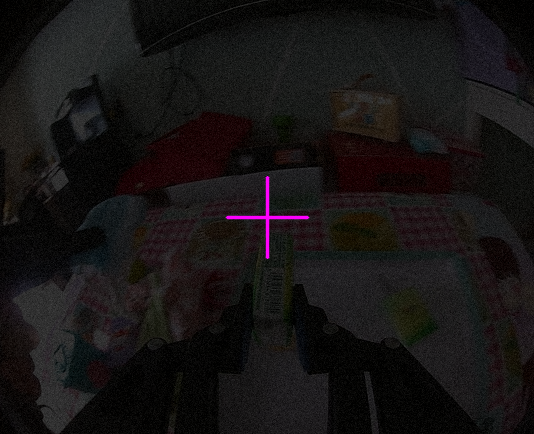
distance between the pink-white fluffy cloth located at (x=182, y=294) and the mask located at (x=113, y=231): 11 cm
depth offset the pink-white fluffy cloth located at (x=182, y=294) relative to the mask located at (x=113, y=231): 8 cm
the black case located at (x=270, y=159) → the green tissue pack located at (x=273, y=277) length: 37 cm
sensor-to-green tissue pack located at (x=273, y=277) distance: 11 cm
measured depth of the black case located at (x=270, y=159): 42 cm
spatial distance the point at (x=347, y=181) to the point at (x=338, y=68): 40 cm
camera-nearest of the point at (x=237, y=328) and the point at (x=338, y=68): The point at (x=237, y=328)
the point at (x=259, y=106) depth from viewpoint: 59 cm
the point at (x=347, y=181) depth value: 44 cm
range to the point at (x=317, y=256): 25 cm
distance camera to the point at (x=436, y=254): 21 cm
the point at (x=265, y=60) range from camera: 48 cm
